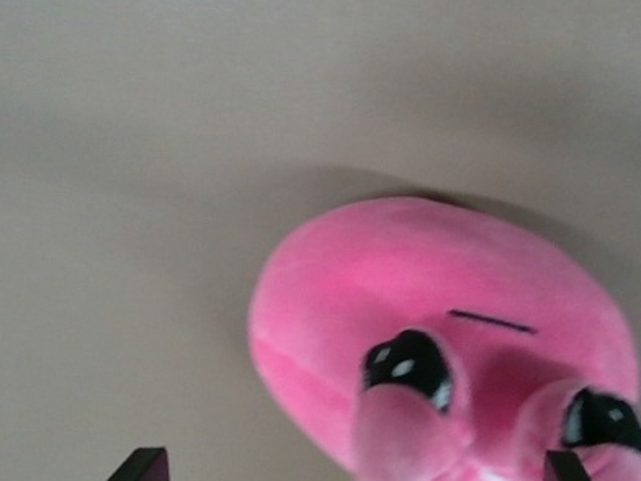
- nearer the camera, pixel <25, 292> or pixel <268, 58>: pixel <268, 58>
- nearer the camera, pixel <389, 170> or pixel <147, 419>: pixel <389, 170>
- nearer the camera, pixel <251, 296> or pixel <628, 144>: pixel <628, 144>
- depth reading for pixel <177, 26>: 34.1 cm
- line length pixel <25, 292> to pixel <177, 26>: 18.7 cm
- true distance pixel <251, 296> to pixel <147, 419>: 11.5 cm
